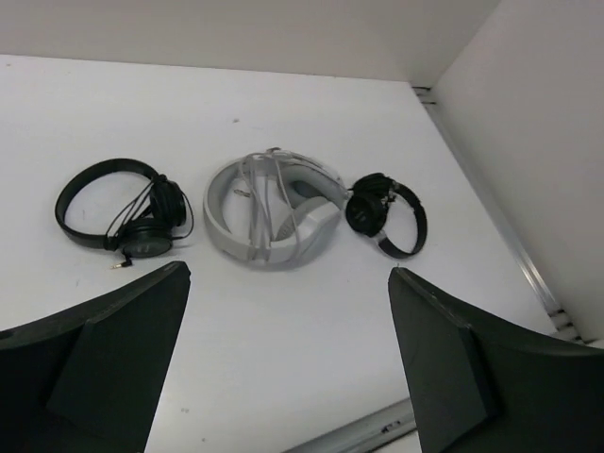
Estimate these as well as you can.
Operator: From the camera, how far is the spot at [200, 246]?
A: 81.5 in
B: 21.9 in
C: 11.3 in
D: 42.2 in
Robot: B
Operator: Which sits in front relative to the camera, the spot at [103, 132] or the spot at [502, 130]?
A: the spot at [103, 132]
B: the spot at [502, 130]
Robot: A
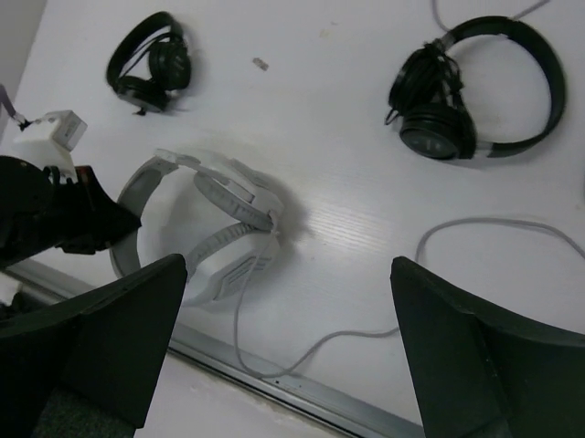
Operator: From the camera, how far is the spot at [57, 155]?
A: 25.8 in
B: 7.8 in
C: 14.2 in
Robot: C
Operator: Which sits in front relative to the camera, the spot at [152, 150] or the spot at [27, 194]?
A: the spot at [152, 150]
B: the spot at [27, 194]
Robot: B
